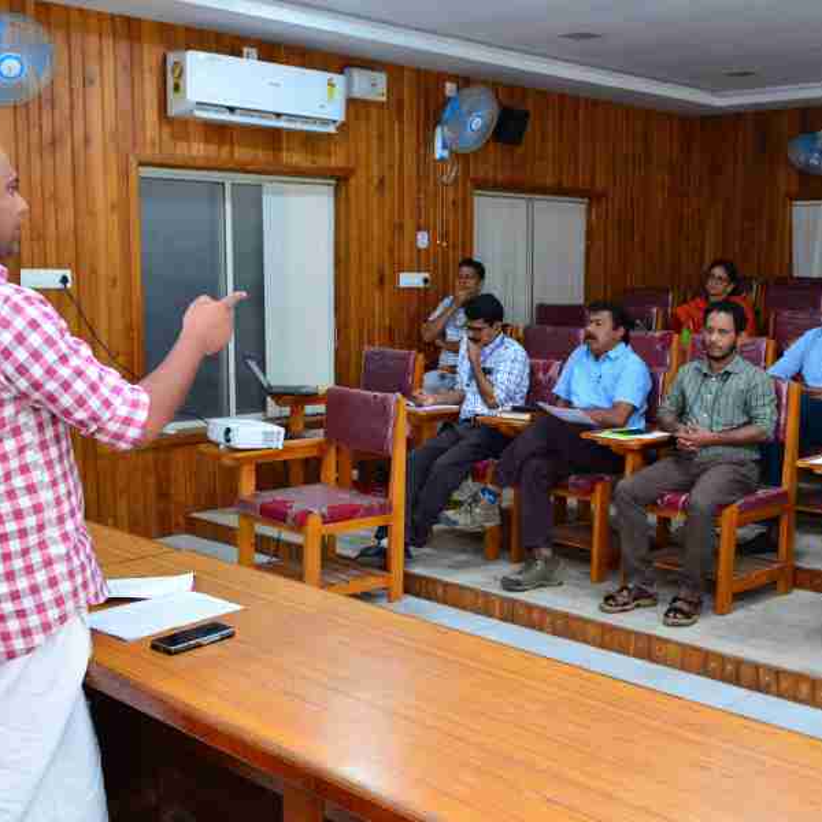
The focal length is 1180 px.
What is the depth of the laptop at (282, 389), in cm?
594.1
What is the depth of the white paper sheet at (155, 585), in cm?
248.0
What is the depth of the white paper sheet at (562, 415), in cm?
483.6
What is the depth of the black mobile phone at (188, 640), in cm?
213.5
